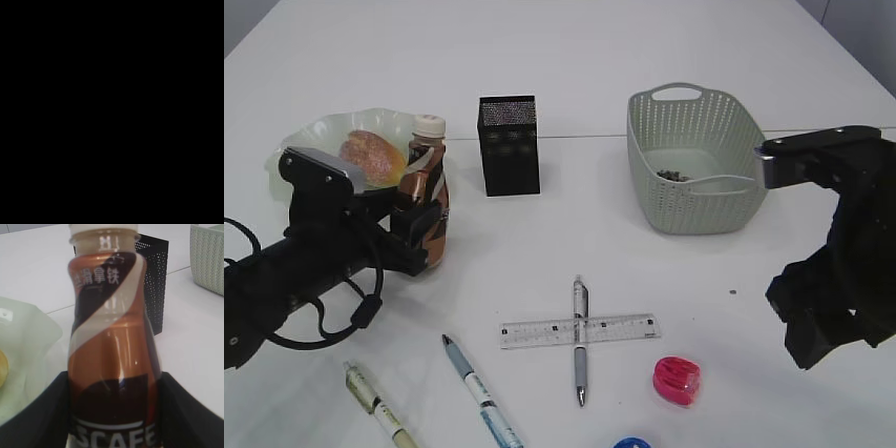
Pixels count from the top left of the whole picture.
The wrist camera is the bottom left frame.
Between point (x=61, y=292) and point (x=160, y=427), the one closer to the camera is point (x=160, y=427).
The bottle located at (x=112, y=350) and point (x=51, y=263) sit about 48.3 centimeters from each other.
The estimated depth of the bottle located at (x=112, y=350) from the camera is 9.4 centimeters.
